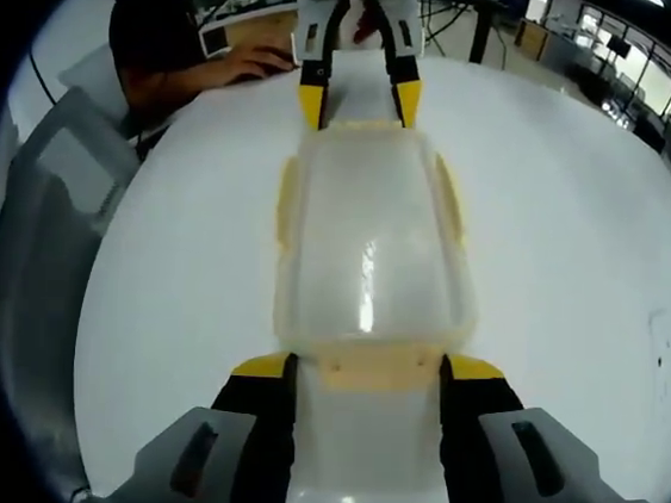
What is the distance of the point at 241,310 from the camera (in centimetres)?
14.3

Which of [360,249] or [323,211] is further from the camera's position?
[323,211]

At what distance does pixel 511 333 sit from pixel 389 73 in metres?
0.210

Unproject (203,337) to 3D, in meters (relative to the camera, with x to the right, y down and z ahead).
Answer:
(-0.084, 0.054, 0.137)

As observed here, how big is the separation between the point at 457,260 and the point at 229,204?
168 mm

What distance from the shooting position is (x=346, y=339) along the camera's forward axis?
0.393ft

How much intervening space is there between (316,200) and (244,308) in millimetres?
84

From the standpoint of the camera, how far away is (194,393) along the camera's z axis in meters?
0.120

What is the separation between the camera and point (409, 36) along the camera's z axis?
13.5 cm

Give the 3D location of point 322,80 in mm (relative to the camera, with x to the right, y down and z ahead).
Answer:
(-14, -134, 166)

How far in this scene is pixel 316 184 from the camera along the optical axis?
0.176m

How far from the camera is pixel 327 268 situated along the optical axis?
0.476 feet

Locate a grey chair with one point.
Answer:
[61,182]

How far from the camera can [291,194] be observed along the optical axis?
0.575 feet

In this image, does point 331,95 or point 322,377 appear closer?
point 322,377

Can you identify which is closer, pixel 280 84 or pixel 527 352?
pixel 527 352

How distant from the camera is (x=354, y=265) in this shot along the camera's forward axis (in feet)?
0.455

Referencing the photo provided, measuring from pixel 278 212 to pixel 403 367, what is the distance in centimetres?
12.6
